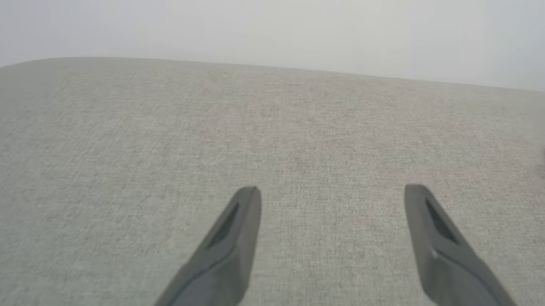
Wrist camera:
depth at the point at (402, 254):
21 cm.
distance from camera to the point at (399, 209):
24 cm.
lens-to-point at (189, 139) distance:
30 cm.
sensor-to-point at (314, 293) distance:
19 cm.
the point at (49, 200) depth estimate:
26 cm.
true distance the point at (314, 293) to the point at (49, 200):
18 cm.
foreground pick, the point at (214, 293) vs the point at (497, 71):
The point at (214, 293).
